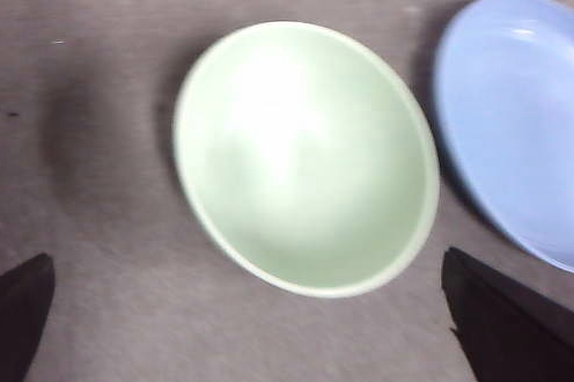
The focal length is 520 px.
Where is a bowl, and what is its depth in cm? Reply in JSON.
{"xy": [304, 147], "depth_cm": 31.0}
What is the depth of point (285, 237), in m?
0.282
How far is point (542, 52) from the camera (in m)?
0.403
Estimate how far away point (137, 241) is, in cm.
26.7
